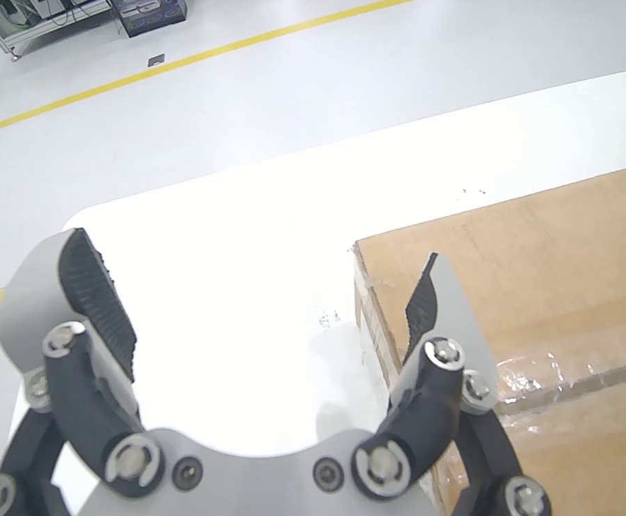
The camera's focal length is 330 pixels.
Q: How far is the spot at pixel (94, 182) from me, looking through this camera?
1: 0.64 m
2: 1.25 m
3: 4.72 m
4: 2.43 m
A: 2
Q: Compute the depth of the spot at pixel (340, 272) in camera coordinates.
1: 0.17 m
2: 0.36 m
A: 2
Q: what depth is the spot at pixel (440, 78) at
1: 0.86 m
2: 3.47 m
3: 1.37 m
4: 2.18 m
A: 3
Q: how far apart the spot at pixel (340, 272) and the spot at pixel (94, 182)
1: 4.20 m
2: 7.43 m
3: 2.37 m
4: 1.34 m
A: 4
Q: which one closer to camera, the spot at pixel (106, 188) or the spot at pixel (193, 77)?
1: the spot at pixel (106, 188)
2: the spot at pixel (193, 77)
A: 1
